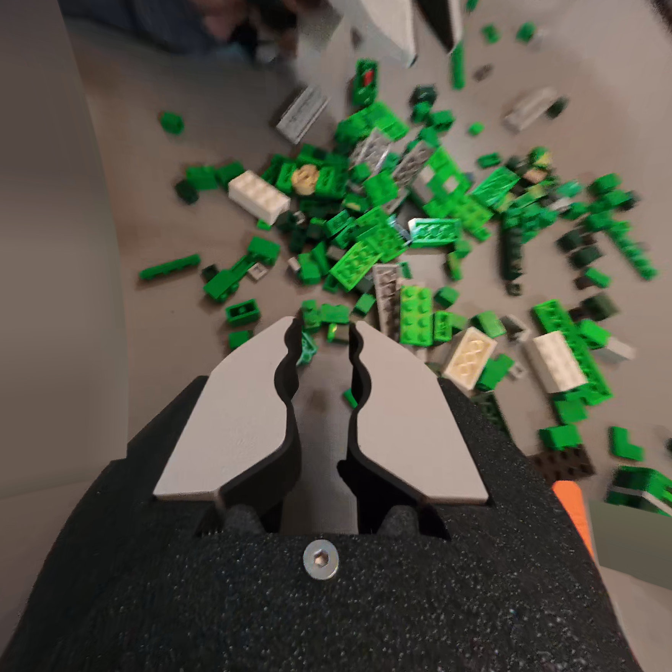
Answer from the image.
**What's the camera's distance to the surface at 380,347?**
roughly 0.108 meters

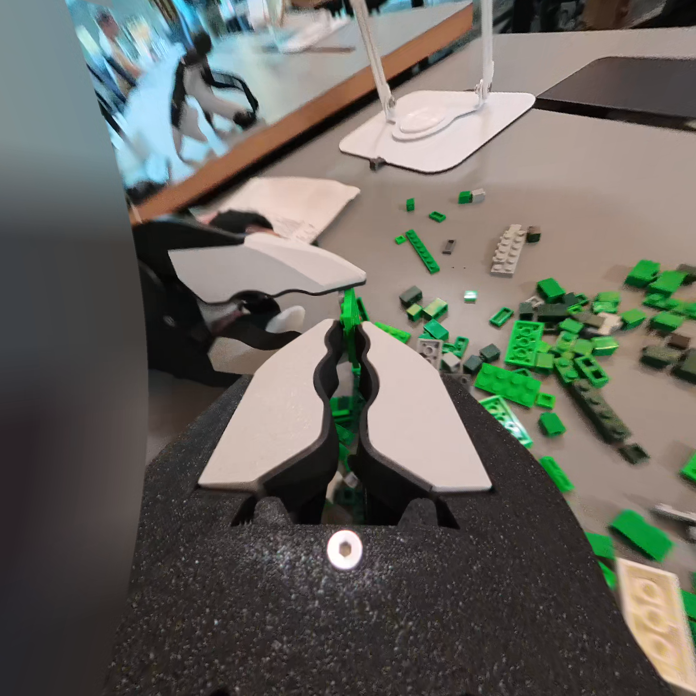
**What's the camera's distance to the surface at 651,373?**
roughly 0.157 meters

